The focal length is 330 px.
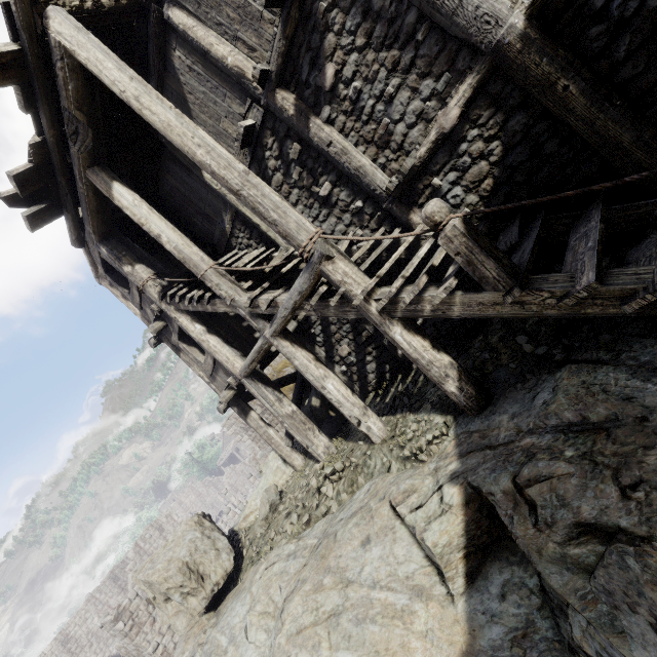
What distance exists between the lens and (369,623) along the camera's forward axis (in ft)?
13.3

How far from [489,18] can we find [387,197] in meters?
2.47

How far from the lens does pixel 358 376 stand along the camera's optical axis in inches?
363

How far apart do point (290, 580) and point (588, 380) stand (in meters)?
5.71

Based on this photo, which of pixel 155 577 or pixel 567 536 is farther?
pixel 155 577

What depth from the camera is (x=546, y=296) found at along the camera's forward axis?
3.22 metres

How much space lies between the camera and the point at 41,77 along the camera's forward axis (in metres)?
5.23

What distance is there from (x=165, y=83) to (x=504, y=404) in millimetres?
8781

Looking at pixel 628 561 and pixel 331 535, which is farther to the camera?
pixel 331 535

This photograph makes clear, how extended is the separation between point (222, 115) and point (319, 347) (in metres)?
5.92

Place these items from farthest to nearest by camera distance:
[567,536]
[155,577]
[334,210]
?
[155,577]
[334,210]
[567,536]

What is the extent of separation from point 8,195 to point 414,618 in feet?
32.7

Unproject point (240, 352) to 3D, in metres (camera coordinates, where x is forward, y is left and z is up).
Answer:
(8.27, 2.21, -0.61)

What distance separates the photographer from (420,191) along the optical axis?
5.45m

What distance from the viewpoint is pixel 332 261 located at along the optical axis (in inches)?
175

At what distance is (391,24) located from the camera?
441 cm

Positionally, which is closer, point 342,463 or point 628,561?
point 628,561

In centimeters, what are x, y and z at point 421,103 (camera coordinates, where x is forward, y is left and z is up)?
(473, -134, 324)

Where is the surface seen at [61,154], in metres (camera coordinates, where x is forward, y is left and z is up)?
(6.33, 5.15, 3.35)

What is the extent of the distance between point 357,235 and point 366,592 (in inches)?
225

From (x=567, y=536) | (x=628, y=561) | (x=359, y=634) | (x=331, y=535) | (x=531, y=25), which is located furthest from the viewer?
(x=331, y=535)

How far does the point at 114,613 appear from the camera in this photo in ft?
48.9

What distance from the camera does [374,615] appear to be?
13.4 ft
